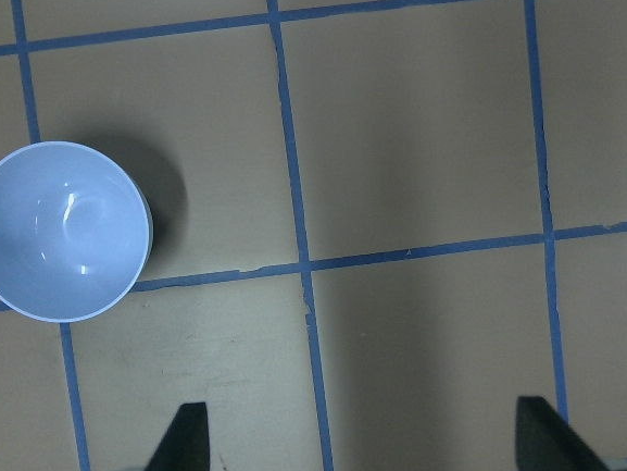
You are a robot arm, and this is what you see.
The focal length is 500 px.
Input: What depth does the camera see the blue bowl at x=62, y=234 at? Measure in cm. No need to be exact.
Output: 48 cm.
Input: What distance is there between the blue bowl at x=62, y=234 and the point at x=626, y=211? Measure in cm. No need to be exact.
Output: 55 cm.
Input: Guess how far the point at x=423, y=276 is from the lens. Measure in cm. No need to be exact.
Output: 50 cm.
